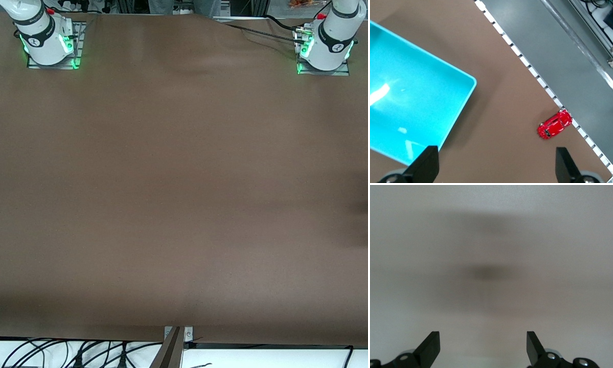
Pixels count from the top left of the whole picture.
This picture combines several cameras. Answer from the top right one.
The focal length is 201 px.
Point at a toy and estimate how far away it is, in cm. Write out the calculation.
Pixel: (555, 125)
Opposite edges: (539, 135), (569, 114)
Span in pixels = √((569 - 539)² + (135 - 114)²) = 37 px
Real span ≈ 10.6 cm
Distance = focal length × real span / span in pixels = 201 × 10.6 / 37 = 57.6 cm
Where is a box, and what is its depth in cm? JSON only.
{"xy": [423, 103], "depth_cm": 53.7}
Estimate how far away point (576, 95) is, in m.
1.389
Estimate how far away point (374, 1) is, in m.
0.517
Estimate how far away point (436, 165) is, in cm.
14.9
